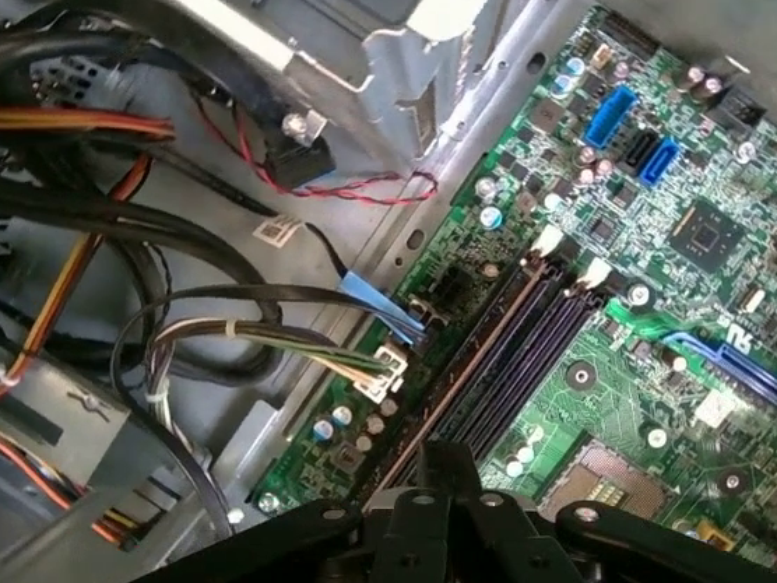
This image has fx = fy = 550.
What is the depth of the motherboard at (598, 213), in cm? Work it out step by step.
Real size ≈ 19.2 cm
Endpoints: (557, 510), (625, 20)
Size in the image = sqrt((625 - 557)^2 + (510 - 20)^2) = 495 px
Distance from the camera = focal length * real size / size in the image = 550 * 19.2 / 495 = 21.3 cm
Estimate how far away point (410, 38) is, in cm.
7.7
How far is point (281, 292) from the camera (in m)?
0.183
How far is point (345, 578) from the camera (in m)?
0.101
